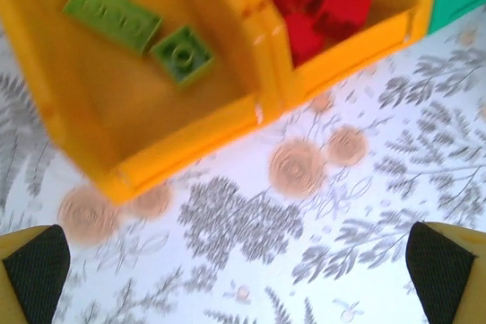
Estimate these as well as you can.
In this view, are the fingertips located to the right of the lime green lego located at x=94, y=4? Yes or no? yes
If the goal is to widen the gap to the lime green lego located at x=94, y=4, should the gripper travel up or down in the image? down
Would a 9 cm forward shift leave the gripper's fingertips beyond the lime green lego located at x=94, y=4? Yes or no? no
